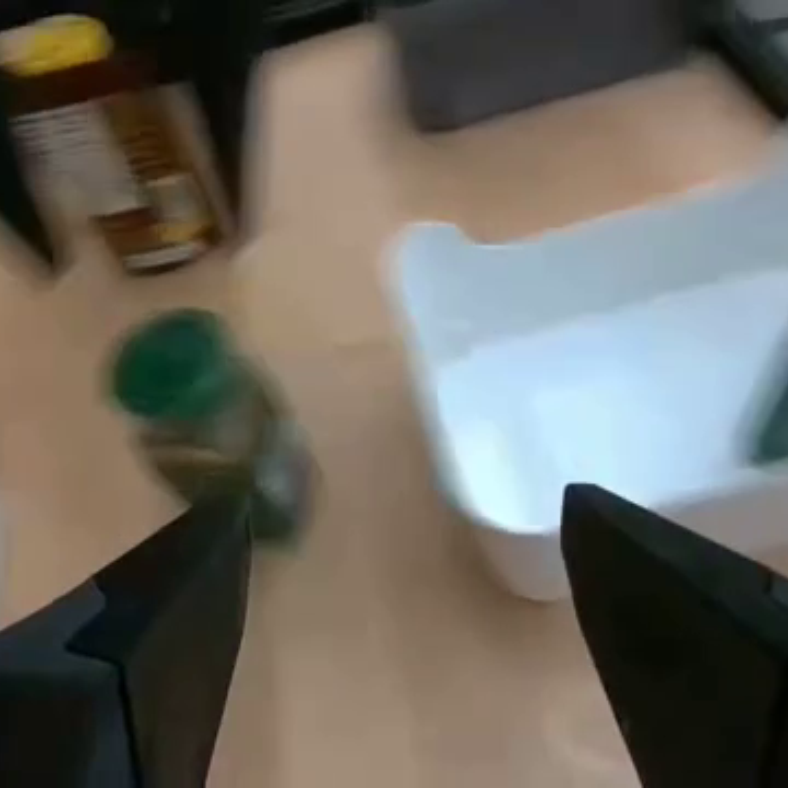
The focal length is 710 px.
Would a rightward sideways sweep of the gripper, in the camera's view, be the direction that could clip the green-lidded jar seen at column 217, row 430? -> no
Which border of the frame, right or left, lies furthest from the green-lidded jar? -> right
